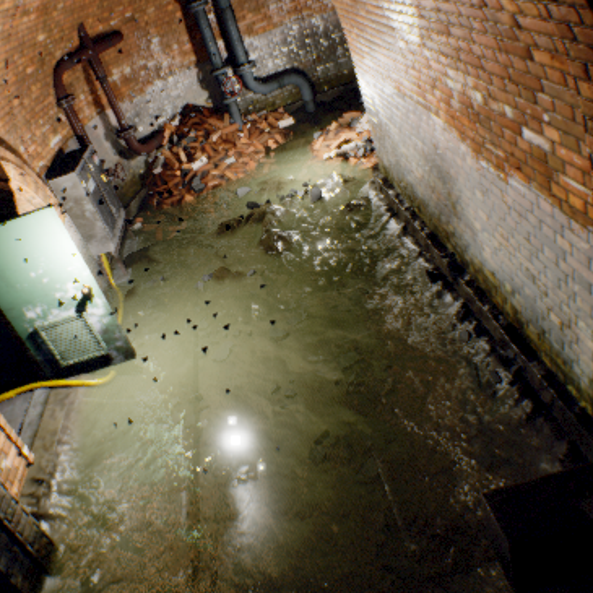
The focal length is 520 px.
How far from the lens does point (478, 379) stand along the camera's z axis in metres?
4.80

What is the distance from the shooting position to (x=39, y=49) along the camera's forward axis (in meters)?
6.78

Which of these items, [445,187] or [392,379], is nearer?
[445,187]

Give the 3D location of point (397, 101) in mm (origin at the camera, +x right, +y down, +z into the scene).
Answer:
(1058, -2076, 5409)

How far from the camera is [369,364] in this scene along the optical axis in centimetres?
558

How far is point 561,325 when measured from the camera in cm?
380

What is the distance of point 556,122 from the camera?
2.73 metres

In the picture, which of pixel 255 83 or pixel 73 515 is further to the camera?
pixel 255 83

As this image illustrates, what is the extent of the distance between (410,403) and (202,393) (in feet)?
7.67

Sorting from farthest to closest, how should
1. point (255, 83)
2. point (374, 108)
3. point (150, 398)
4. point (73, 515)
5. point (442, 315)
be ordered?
1. point (255, 83)
2. point (374, 108)
3. point (150, 398)
4. point (442, 315)
5. point (73, 515)

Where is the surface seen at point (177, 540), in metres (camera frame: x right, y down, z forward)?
(-1.02, 2.02, 4.63)

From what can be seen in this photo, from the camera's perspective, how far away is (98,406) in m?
5.82

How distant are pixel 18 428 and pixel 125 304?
2119 millimetres

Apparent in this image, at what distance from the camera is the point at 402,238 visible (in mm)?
6590

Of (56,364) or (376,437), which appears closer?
(376,437)

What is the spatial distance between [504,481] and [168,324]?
14.0 feet

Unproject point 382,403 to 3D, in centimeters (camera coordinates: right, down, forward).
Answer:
(78, 96, 517)

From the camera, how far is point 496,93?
10.5 ft

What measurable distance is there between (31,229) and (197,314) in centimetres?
262

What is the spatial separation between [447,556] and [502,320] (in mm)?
1904

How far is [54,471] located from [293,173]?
610 cm

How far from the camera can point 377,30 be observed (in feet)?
16.1

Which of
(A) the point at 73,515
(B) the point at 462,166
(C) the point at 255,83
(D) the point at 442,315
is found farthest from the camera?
(C) the point at 255,83
